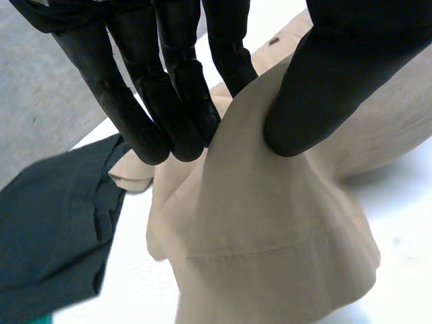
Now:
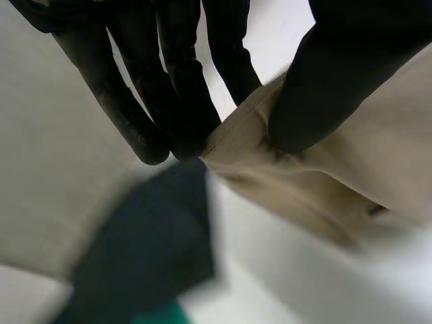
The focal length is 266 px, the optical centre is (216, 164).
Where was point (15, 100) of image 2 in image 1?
out of view
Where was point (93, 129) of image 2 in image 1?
[16, 97]
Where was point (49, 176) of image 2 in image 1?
out of view
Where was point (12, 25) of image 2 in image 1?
out of view
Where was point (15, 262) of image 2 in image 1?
out of view
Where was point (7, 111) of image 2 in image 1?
out of view
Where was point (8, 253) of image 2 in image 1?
out of view
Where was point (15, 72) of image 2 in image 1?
out of view
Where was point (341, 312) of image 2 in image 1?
out of view
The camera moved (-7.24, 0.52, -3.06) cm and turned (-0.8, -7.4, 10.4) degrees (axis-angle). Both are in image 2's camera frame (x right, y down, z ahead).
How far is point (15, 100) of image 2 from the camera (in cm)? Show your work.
Match in image 1: out of view, so can't triangulate
Depth ≈ 55.5 cm
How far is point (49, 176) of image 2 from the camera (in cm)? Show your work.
Match in image 1: out of view, so can't triangulate
Depth ≈ 62.2 cm
